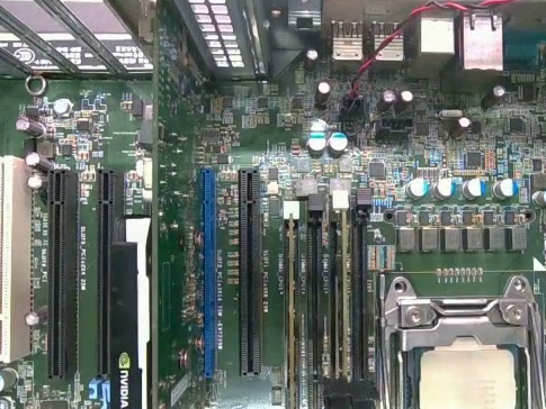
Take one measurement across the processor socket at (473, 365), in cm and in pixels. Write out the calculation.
True size ≈ 7.3 cm
Opposite edges: (382, 366), (542, 365)
Size in the image = √((542 − 382)² + (366 − 365)²) = 160 px
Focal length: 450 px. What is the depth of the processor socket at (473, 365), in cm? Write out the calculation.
Distance from the camera = focal length × true size / size in the image = 450 × 7.3 / 160 = 20.5 cm
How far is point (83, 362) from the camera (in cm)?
19.6
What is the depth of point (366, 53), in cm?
19.5
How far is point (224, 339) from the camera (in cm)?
20.0
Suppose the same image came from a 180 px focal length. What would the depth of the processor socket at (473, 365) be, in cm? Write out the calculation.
Distance from the camera = focal length × true size / size in the image = 180 × 7.3 / 160 = 8.2 cm
